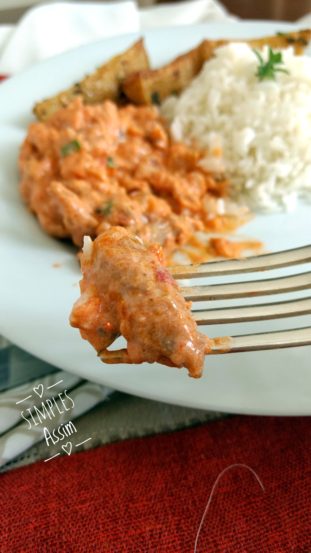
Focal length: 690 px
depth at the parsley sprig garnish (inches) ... 14
